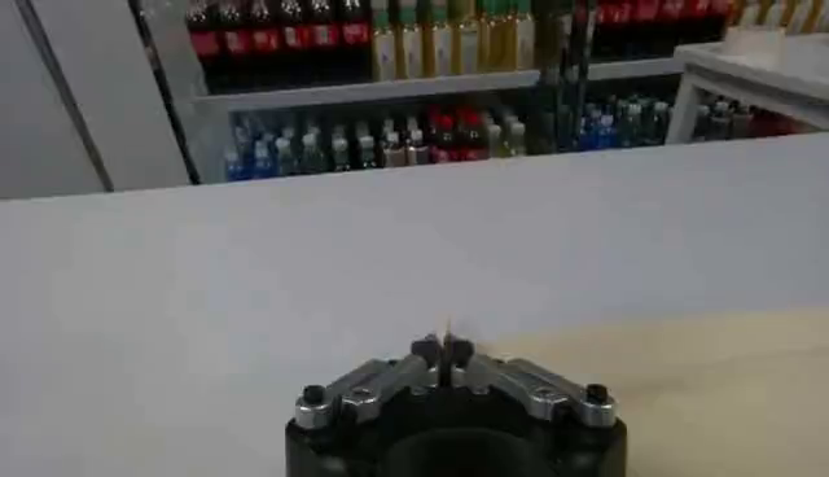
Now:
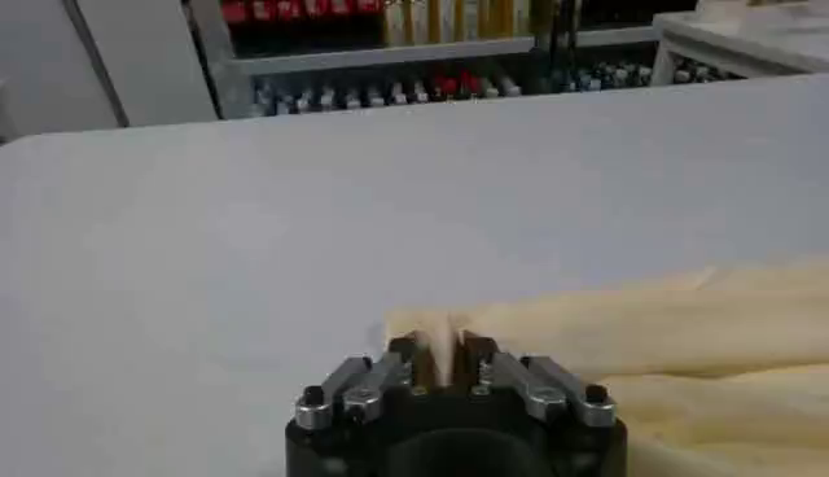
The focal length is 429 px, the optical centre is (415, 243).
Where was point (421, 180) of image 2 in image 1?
[406, 311]
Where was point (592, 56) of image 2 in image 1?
[603, 88]
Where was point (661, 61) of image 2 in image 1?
[684, 96]
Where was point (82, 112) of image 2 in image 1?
[50, 148]
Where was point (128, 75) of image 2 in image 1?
[101, 109]
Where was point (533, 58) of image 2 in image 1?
[537, 92]
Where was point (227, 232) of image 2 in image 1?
[63, 435]
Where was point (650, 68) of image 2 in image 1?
[670, 102]
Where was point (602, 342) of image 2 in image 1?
out of view
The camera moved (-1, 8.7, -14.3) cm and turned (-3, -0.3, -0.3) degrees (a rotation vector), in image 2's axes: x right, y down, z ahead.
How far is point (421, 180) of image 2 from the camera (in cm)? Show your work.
In image 1: (406, 311)
Lens distortion: small
Without the rotation = (406, 311) rotated by (3, 0.3, 0.3) degrees = (408, 288)
Disparity in y = 288 - 180 = 108 px
Pixels from centre = 288 - 243 = 45 px
Depth = (focal length × move down - pixels from centre × move ahead) / disparity = (429 × 8.7 - 45 × (-14.3)) / 108 = (3732.3 - (-643.5)) / 108 = 4375.8 / 108 = 40.5 cm
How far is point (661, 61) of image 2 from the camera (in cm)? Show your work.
In image 1: (684, 96)
Lens distortion: small
Without the rotation = (684, 96) rotated by (3, 0.3, 0.3) degrees = (693, 71)
Disparity in x = 693 - 661 = 32 px
Pixels from centre = 693 - 415 = 278 px
Depth = (focal length × move right - pixels from centre × move ahead) / disparity = (429 × (-1) - 278 × (-14.3)) / 32 = (-429 - (-3975.4)) / 32 = 3546.4 / 32 = 110.8 cm
